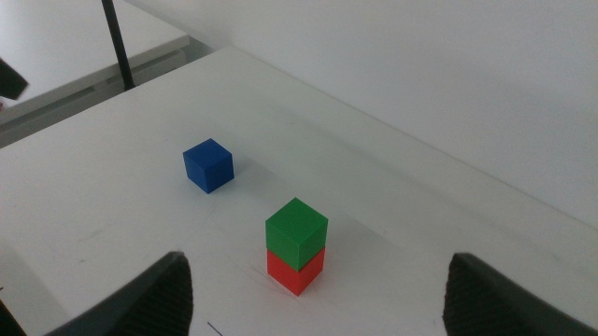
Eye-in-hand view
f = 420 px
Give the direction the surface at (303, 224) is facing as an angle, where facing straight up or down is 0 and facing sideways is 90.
~2°
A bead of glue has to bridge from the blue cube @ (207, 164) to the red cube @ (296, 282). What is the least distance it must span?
~16 centimetres
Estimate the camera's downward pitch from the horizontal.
~43°
